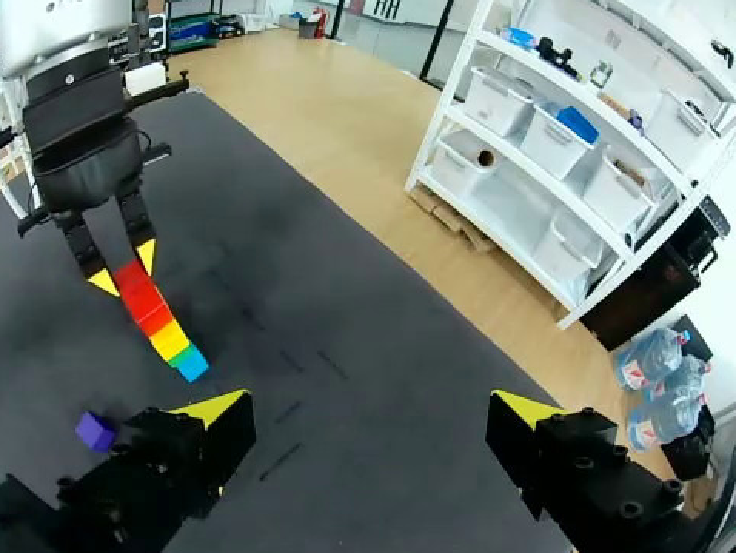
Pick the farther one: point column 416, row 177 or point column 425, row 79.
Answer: Point column 425, row 79
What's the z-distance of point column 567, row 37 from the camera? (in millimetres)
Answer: 1037 mm
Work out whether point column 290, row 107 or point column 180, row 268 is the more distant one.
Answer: Point column 290, row 107
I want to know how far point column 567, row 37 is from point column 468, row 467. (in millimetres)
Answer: 1782 mm
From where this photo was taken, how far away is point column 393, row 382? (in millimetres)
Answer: 359 mm
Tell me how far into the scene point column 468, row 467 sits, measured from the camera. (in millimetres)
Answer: 313 mm
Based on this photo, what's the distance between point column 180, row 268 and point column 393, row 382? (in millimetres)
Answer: 306 mm
